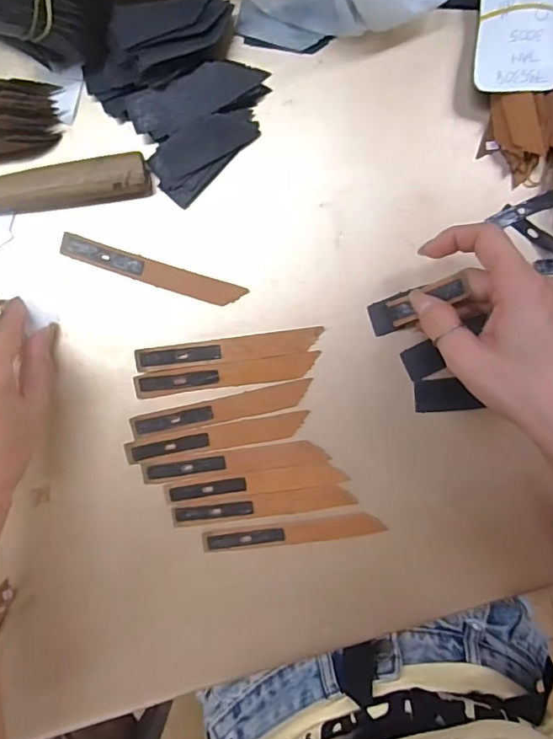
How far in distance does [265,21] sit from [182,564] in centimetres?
37.1

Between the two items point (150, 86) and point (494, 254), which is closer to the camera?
point (494, 254)

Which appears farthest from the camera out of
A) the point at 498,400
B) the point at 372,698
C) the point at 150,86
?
the point at 372,698

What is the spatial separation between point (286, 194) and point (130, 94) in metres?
0.115

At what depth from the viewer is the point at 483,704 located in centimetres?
36.5

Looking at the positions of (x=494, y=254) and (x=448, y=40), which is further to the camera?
(x=448, y=40)

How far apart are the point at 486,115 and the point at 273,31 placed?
0.497 feet

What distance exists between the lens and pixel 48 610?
14.31 inches

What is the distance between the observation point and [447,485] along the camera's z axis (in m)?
0.354

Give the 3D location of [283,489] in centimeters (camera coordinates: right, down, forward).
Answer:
(0.5, 8.4, 35.2)

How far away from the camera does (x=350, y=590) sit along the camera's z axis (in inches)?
13.98

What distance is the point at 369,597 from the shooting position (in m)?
0.354

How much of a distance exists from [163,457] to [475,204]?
0.274 metres

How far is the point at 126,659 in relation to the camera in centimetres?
37.0

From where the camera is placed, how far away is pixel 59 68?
1.117 ft

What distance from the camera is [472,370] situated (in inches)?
11.19

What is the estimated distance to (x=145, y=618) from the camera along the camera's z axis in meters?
0.366

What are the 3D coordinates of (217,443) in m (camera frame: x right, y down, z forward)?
(-0.041, 0.052, 0.355)

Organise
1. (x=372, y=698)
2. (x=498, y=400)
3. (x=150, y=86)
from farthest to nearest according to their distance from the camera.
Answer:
(x=372, y=698) > (x=150, y=86) > (x=498, y=400)

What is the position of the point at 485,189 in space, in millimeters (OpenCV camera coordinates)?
(142, -122, 344)

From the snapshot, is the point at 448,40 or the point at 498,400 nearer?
the point at 498,400

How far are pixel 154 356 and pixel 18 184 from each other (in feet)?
0.459

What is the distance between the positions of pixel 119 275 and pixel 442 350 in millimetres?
218
